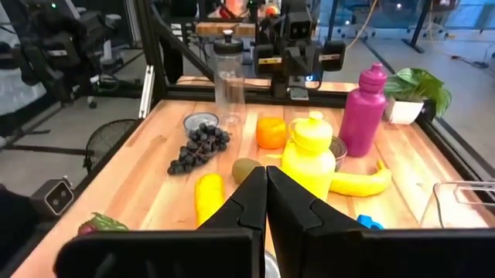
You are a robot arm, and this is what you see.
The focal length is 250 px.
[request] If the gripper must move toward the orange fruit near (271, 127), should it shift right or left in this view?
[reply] right
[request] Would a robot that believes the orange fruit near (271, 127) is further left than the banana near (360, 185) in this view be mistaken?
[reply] no
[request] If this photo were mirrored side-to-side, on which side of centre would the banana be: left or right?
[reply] left
